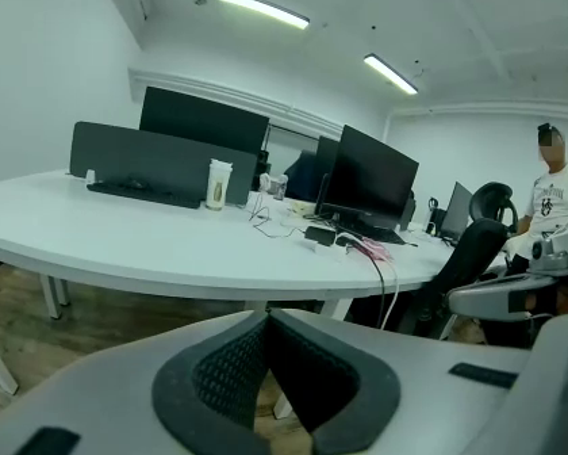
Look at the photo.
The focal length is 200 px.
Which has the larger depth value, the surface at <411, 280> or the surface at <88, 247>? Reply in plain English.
The surface at <411, 280> is further.
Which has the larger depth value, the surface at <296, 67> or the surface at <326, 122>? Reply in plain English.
The surface at <326, 122> is further.
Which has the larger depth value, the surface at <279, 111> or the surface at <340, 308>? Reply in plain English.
The surface at <279, 111> is further.
